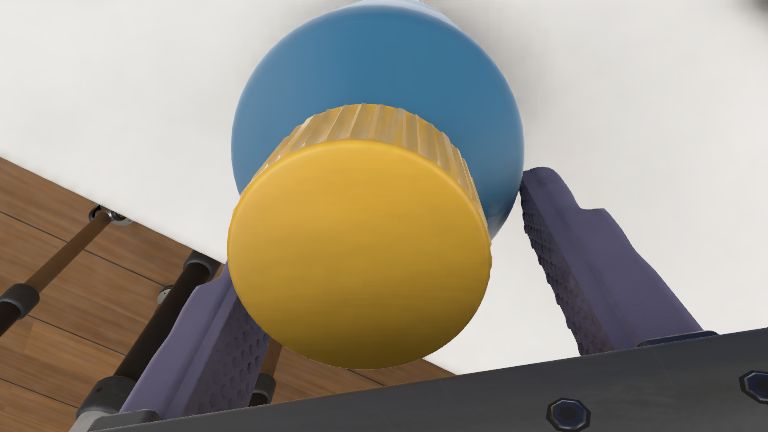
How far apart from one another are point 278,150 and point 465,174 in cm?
3.3

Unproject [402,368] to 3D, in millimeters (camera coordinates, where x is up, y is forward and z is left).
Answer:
(-411, 1326, -50)

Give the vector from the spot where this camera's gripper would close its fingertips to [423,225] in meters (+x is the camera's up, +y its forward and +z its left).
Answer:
(0.001, -0.072, -0.002)

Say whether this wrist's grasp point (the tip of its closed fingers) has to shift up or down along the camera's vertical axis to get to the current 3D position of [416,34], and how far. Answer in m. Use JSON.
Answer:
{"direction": "up", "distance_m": 0.044}

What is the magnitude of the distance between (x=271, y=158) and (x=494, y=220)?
0.064 meters

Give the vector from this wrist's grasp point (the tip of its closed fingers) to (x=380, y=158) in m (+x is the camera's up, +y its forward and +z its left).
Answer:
(0.012, -0.077, 0.005)

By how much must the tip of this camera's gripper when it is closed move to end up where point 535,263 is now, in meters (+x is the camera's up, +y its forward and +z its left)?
(-0.024, 0.127, -0.082)

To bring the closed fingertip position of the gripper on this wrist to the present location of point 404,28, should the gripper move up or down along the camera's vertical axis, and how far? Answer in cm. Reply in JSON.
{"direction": "up", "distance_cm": 4.5}

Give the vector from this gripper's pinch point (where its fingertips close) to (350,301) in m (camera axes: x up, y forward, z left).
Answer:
(-0.012, -0.065, 0.010)

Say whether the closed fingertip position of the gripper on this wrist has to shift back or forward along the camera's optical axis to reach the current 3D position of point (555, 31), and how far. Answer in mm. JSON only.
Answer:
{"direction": "forward", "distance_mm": 68}

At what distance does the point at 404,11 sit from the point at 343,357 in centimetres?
7.9

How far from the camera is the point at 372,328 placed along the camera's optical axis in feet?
0.294

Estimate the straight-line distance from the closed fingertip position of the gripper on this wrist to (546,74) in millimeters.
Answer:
126

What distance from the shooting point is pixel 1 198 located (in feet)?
3.642

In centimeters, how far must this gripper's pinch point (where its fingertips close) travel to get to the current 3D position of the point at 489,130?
5.0

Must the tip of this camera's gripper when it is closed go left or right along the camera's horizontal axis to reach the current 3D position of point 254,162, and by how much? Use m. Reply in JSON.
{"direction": "left", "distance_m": 0.035}

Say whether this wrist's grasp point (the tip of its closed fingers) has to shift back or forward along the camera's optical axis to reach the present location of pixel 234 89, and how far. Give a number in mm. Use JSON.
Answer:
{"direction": "forward", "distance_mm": 84}

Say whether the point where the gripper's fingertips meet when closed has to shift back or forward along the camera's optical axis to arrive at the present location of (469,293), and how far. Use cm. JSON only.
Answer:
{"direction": "back", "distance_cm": 6.7}

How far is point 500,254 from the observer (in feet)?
0.908

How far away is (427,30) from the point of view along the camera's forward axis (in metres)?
0.112
